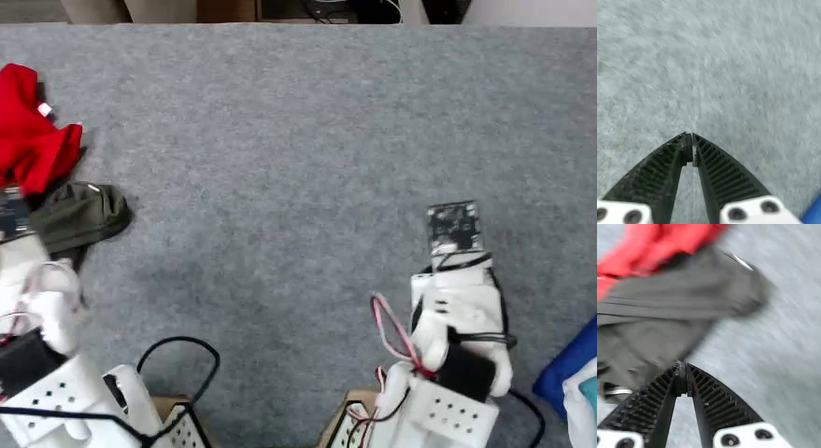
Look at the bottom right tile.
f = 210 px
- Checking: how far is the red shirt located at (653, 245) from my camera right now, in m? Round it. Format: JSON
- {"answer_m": 0.25}
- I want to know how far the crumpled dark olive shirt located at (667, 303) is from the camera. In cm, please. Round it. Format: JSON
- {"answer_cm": 22}
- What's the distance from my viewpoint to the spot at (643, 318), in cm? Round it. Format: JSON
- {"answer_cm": 23}
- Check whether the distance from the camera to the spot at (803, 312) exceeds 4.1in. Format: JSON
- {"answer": true}
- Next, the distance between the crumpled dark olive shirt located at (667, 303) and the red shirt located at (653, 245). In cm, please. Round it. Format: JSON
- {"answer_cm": 8}
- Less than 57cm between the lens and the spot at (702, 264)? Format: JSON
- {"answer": true}
